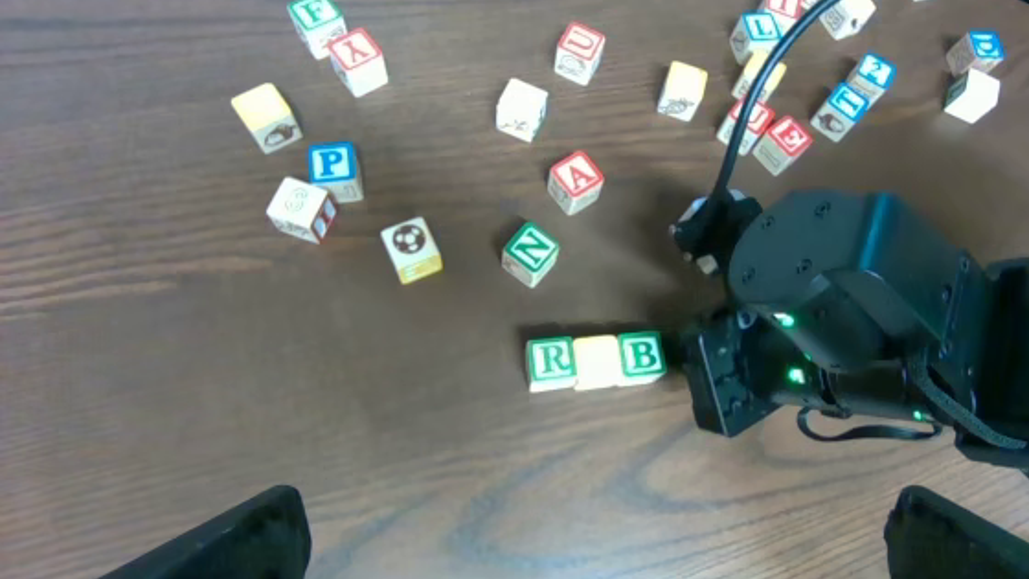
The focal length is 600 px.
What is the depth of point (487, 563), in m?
0.37
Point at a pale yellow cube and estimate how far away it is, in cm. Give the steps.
Pixel: (598, 348)
Edge pixels: (596, 337), (599, 389)
Span in the image = sqrt((599 - 596)**2 + (389 - 337)**2) = 52 px
Actual span ~ 3.5 cm
Depth = focal length * actual span / span in the image = 600 * 3.5 / 52 = 40.4 cm
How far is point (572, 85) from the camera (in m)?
0.49
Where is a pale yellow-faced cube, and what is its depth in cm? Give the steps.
Pixel: (684, 89)
Edge pixels: (675, 116), (691, 67)
Span in the image = sqrt((691 - 675)**2 + (116 - 67)**2) = 52 px
Actual span ~ 3.9 cm
Depth = focal length * actual span / span in the image = 600 * 3.9 / 52 = 45.0 cm
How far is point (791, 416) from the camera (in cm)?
43.9
